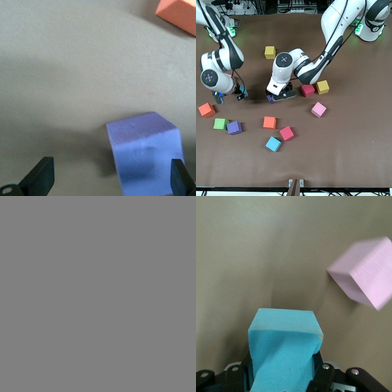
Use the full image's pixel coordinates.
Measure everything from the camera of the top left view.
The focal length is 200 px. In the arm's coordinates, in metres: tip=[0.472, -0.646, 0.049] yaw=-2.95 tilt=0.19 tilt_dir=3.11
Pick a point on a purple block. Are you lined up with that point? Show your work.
Purple block: pixel (145, 163)
Spot straight below the gripper: (106, 143)
Offset right in the picture ≈ 0.025 m
Offset up in the picture ≈ 0.005 m (measured parallel to the ground, though from here the point appears below the landing spot)
Picture right, in the arm's axes = (cos(yaw), sin(yaw)) = (cos(-2.95), sin(-2.95)) = (-0.982, -0.190)
Picture up, in the arm's axes = (-sin(yaw), cos(yaw)) = (0.190, -0.982)
Move = offset right × picture right + offset up × picture up = 0.025 × (-0.982, -0.190) + 0.005 × (0.190, -0.982) = (-0.024, -0.010) m
New position = tip + move = (0.472, -0.646) + (-0.024, -0.010) = (0.448, -0.656) m
Distance to move = √((-0.024)² + (-0.010)²) = 0.026 m
Lined up (within 0.02 m)? 0.026 ≥ 0.02, so no
